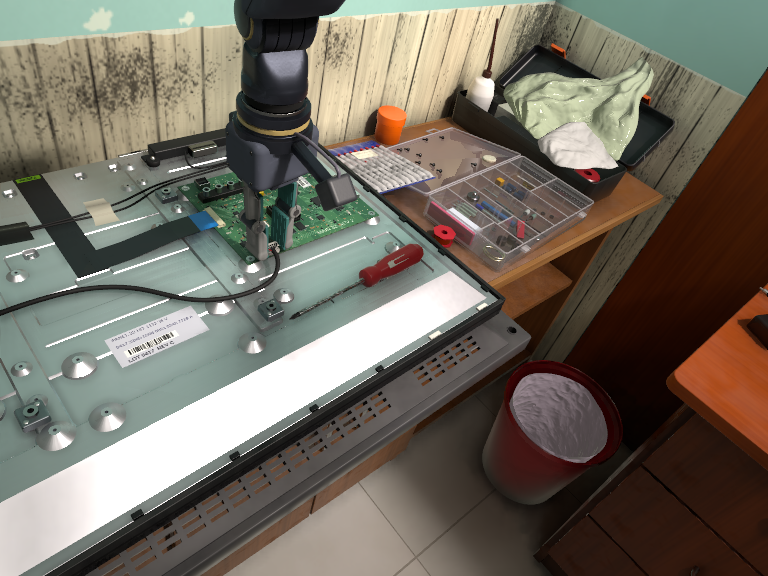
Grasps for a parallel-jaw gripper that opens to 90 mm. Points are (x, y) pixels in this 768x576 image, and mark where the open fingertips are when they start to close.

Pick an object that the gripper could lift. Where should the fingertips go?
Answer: [[249, 316], [284, 300]]

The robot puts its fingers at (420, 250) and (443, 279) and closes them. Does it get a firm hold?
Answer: No

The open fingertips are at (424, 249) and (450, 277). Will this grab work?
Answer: No

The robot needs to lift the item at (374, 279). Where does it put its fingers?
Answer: [[347, 274], [372, 297]]

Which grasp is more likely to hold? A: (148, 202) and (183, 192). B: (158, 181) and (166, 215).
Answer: B

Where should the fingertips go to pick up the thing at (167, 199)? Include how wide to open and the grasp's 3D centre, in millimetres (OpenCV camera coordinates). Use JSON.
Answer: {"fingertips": [[161, 183], [170, 212]], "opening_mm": 56, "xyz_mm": [-253, -105, 638]}

